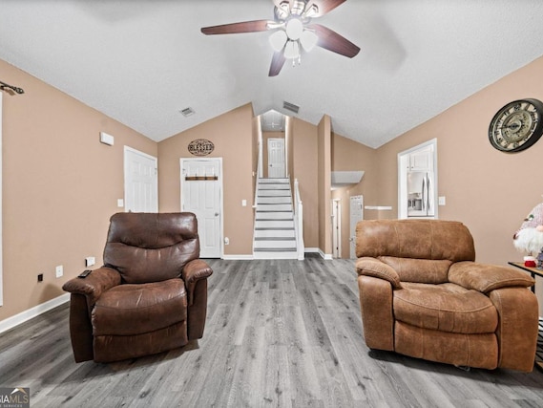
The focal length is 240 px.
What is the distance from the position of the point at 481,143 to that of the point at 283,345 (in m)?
3.07

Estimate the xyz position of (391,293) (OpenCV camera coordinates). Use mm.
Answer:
(847, 633, 1682)

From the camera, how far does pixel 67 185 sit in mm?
2916

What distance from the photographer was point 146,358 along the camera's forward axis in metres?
1.76

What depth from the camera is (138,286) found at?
1.94 metres

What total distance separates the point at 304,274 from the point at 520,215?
264cm

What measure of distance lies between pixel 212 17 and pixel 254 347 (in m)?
3.26

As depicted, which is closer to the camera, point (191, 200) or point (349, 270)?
point (349, 270)

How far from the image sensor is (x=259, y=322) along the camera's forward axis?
2280 millimetres

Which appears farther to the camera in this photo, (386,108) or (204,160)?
(204,160)

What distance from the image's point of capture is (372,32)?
8.43ft

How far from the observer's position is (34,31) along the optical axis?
2.15 meters

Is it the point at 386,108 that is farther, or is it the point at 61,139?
the point at 386,108

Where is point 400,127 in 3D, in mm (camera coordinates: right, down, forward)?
(2293, -1356, 4251)

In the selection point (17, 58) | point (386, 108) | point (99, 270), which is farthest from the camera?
point (386, 108)

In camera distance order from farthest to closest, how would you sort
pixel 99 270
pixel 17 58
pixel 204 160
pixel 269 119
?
pixel 269 119 > pixel 204 160 > pixel 17 58 > pixel 99 270

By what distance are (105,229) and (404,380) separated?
13.1 ft

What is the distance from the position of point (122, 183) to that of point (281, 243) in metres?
3.11

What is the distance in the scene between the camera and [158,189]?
517 centimetres

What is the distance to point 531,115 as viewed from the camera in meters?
2.18

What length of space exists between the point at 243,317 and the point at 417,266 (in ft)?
5.55

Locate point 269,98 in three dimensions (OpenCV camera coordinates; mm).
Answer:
(-40, -2249, 5154)

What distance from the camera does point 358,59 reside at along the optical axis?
3.02 m
